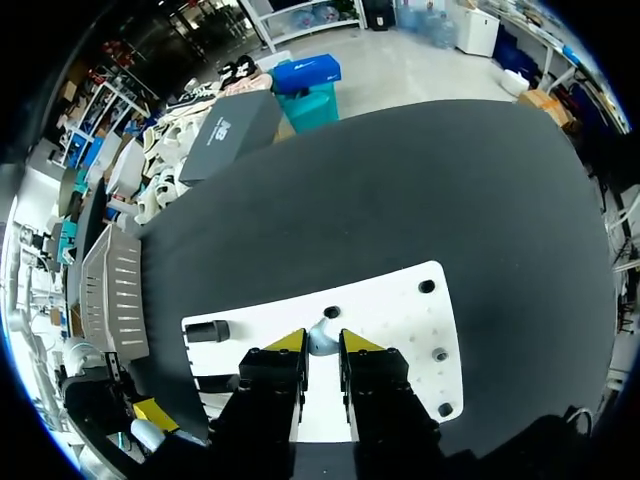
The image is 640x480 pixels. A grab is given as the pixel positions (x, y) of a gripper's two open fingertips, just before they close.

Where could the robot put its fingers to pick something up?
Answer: [[210, 311], [218, 350]]

